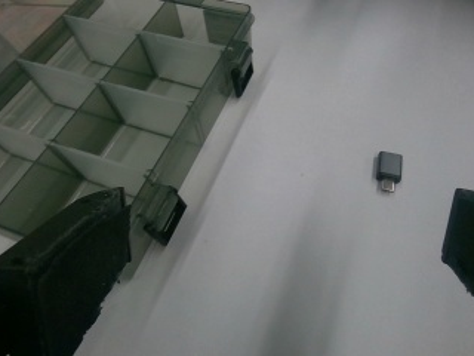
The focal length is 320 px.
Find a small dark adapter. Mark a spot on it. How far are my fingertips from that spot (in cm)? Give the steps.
Where the fingertips would meet: at (285, 199), depth ≈ 11.4 cm
Small dark adapter: at (390, 159), depth ≈ 20.4 cm
Ahead = object depth - fingertip depth = 20.4 - 11.4 = 9.0 cm
Right of the fingertips ≈ 7.4 cm
Down from the fingertips ≈ -1.9 cm
Distance = √(ahead² + right² + down²) = √(9.0² + 7.4² + (-1.9)²) = 11.8 cm
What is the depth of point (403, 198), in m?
0.200
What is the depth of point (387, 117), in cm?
23.0
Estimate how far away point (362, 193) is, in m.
0.202
